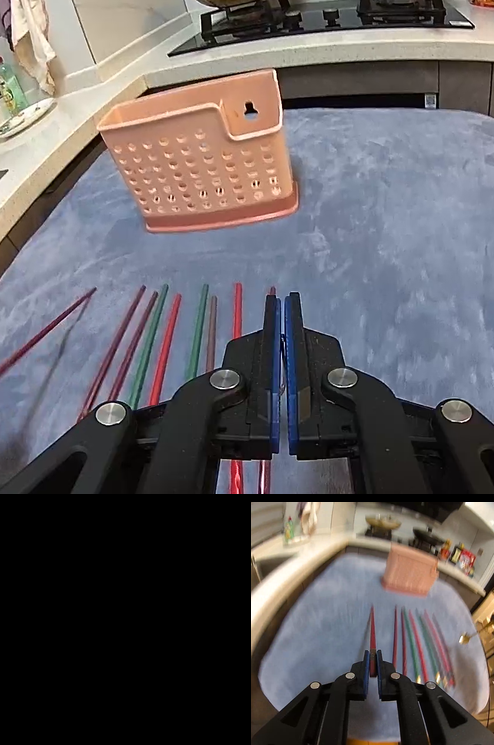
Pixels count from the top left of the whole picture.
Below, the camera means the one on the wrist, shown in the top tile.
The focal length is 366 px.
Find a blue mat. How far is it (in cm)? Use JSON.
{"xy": [429, 245], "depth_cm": 33.6}
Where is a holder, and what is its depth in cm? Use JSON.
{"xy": [203, 160], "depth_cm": 35.4}
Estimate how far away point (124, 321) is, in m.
0.326
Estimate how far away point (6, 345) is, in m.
0.320
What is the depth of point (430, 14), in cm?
75.2
